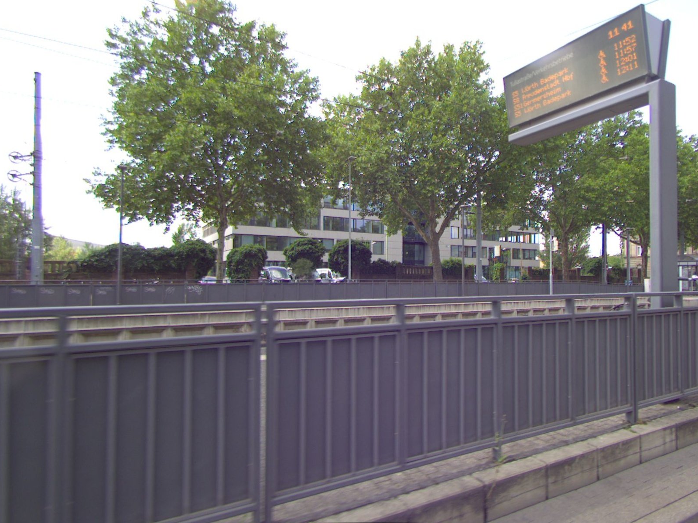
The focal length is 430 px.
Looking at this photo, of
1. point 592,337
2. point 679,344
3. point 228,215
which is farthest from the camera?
point 228,215

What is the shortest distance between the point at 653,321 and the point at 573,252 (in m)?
76.8

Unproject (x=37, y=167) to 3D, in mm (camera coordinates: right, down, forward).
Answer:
(-15020, -4380, 21791)

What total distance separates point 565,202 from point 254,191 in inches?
991

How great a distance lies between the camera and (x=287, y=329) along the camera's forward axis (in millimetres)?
12153

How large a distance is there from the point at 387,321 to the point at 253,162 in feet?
34.4

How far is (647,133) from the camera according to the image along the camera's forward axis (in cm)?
369

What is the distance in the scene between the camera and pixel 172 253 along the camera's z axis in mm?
32521

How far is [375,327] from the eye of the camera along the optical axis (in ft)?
44.2

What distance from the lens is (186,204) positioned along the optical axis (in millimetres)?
28724

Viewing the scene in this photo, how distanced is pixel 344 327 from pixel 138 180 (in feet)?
53.1

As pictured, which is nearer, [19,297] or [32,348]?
[32,348]

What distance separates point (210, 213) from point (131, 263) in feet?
23.7

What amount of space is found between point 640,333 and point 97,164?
81.1 ft

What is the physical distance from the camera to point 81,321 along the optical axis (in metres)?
10.8

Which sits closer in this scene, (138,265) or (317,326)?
(317,326)

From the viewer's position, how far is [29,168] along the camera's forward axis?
2152 cm

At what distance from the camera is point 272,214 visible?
98.4ft

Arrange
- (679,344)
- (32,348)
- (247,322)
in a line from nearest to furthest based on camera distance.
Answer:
(679,344), (32,348), (247,322)

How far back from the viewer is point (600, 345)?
298 centimetres

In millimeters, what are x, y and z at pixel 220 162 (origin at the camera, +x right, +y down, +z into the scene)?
(-7456, -5529, 25533)

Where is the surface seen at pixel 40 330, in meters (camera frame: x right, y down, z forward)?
(-7.10, 1.53, 10.36)

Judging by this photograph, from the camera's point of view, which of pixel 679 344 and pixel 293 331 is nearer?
pixel 679 344
